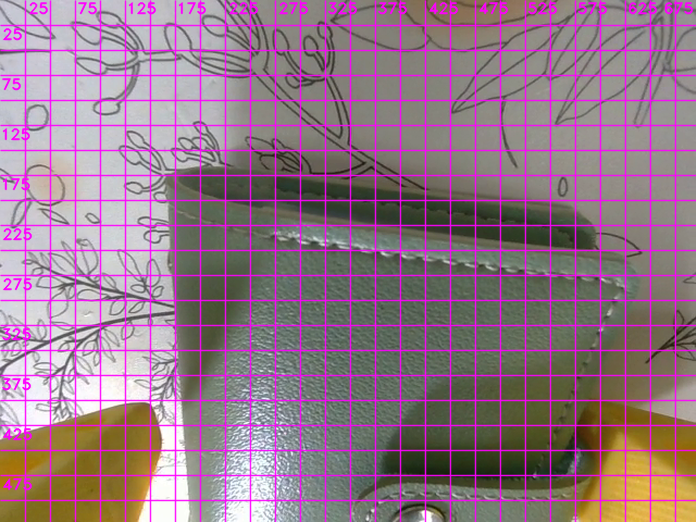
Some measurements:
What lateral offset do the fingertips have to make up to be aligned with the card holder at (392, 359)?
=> 0.5 cm right
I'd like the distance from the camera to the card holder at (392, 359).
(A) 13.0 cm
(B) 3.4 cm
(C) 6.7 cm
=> C
